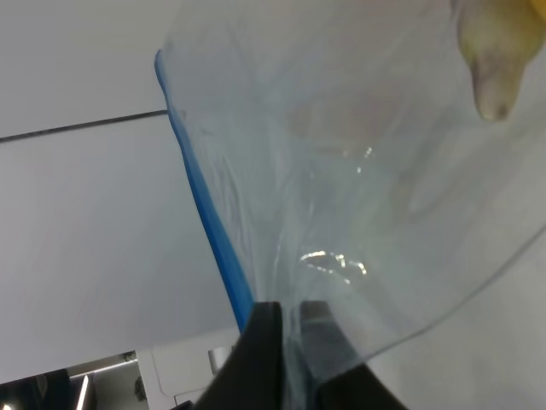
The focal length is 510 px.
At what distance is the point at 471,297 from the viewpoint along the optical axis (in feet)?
0.89
